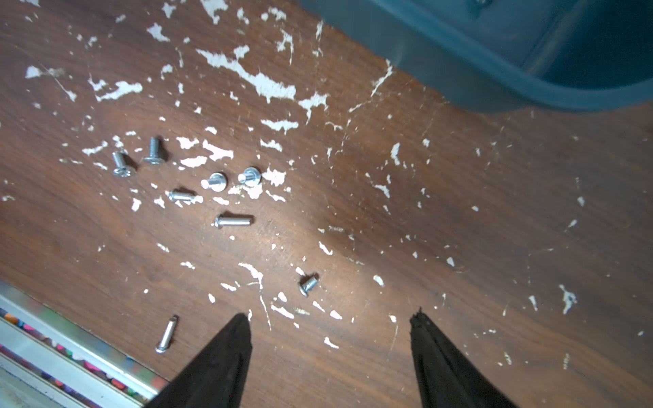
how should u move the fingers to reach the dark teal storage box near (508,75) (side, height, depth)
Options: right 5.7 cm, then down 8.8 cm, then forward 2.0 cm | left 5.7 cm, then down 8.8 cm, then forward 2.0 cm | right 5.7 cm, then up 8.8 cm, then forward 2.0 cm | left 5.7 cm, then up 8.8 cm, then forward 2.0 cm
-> right 5.7 cm, then up 8.8 cm, then forward 2.0 cm
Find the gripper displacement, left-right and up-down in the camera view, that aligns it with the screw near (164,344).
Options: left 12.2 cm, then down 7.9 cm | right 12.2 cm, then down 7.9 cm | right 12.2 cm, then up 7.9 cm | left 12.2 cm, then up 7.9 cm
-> left 12.2 cm, then down 7.9 cm
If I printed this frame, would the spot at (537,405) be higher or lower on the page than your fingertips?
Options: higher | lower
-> lower
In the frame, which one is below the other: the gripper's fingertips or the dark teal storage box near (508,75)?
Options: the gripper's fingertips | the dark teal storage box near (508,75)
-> the gripper's fingertips
